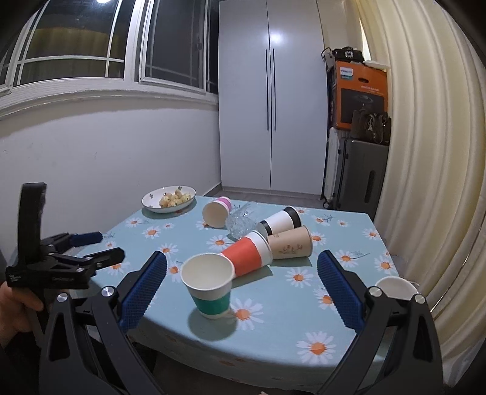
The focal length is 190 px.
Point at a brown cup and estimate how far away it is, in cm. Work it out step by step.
Position in the image: (294, 243)
Endpoints: (287, 230), (294, 257)
Span in pixels = sqrt((294 - 287)^2 + (257 - 230)^2) = 28 px
Real span ≈ 5.7 cm
Distance from the camera = focal length * real span / span in pixels = 190 * 5.7 / 28 = 38.7 cm
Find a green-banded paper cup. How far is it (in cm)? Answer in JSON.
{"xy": [208, 275], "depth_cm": 26.9}
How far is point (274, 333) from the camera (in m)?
0.226
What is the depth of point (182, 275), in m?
0.233
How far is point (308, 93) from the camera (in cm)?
134.0
